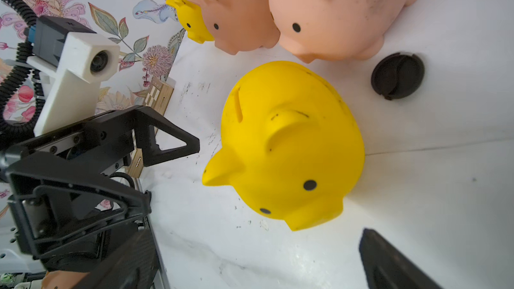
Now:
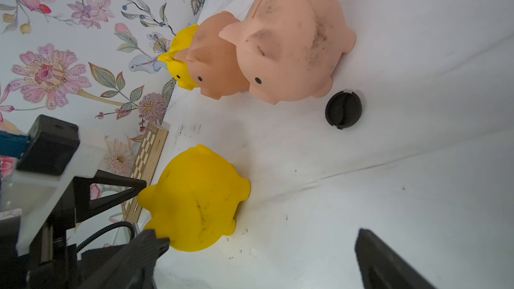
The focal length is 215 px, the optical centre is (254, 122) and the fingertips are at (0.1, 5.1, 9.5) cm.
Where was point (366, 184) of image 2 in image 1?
[420, 168]
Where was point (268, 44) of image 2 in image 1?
out of view
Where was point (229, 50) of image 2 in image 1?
out of view
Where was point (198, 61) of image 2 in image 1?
[217, 2]
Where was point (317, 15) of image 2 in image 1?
out of view
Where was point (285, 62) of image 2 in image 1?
[339, 2]
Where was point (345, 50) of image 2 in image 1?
[408, 0]
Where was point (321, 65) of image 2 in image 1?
[382, 13]
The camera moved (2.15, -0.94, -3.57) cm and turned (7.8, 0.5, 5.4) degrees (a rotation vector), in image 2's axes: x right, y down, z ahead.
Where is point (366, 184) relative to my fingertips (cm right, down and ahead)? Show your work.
Match in image 1: (420, 168)
Lens distortion: small
With the camera's turn undone = (420, 168) rotated by (-7.8, -0.5, -5.4) degrees = (428, 183)
Shift in x = 428 - 366 = 62 px
Pixels from centre = 428 - 254 = 174 px
Depth = (focal length * move right - pixels from centre * move ahead) / shift = (215 * 2.15 - 174 * (-3.57)) / 62 = (462.25 - (-621.18)) / 62 = 1083.43 / 62 = 17.5 cm
Right of the camera ~ 9.2 cm
Down from the camera ~ 4.7 cm
Offset = (right, down, depth) - fingertips = (9.2, 4.7, 17.5) - (0.1, 5.1, 9.5) = (9.1, -0.4, 8.0) cm
Is that point where the fingertips would close? no
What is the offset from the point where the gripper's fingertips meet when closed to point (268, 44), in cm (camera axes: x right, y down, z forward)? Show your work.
Match in image 1: out of view, so can't triangulate
Depth by eye ~ 17.5 cm
Right of the camera ~ 1.1 cm
Down from the camera ~ -5.9 cm
Offset = (right, down, depth) - fingertips = (1.1, -5.9, 17.5) - (0.1, 5.1, 9.5) = (1.0, -11.0, 8.0) cm
Is that point where the fingertips would close? no
